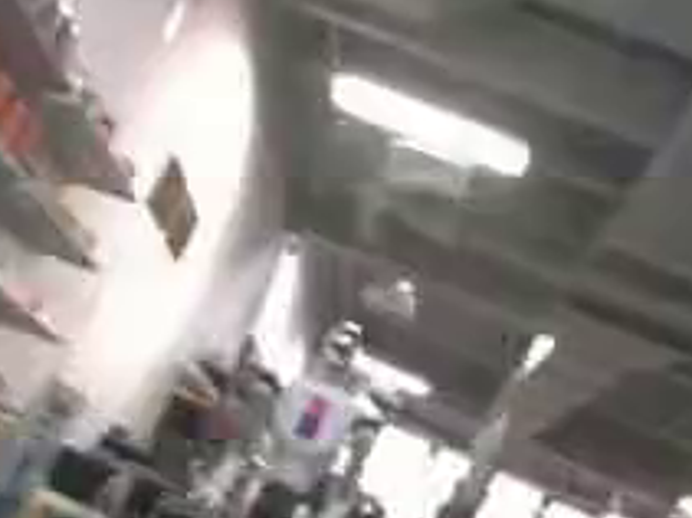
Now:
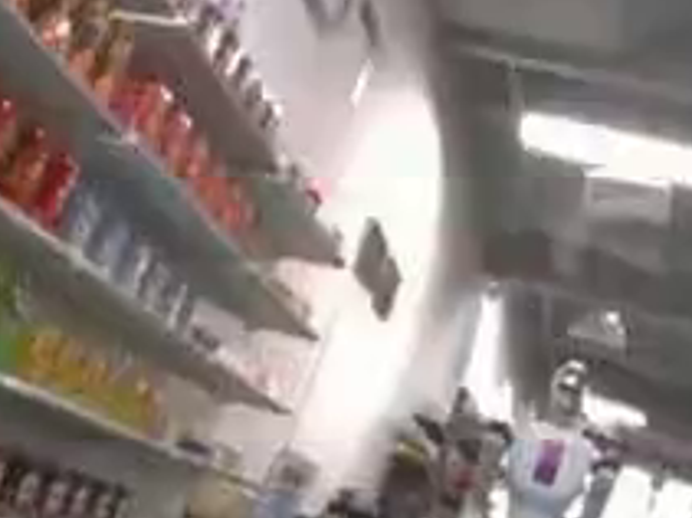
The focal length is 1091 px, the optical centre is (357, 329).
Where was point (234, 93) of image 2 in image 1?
[28, 3]
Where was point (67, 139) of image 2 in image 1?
out of view
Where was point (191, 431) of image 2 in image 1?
out of view
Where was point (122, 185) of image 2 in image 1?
out of view
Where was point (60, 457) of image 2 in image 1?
out of view
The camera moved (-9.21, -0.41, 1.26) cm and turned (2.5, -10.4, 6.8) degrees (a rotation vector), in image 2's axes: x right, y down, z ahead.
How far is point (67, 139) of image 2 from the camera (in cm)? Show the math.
In image 1: out of view, so can't triangulate
Estimated depth ≈ 263.9 cm
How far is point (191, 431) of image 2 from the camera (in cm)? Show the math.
In image 1: out of view, so can't triangulate
Estimated depth ≈ 457.1 cm
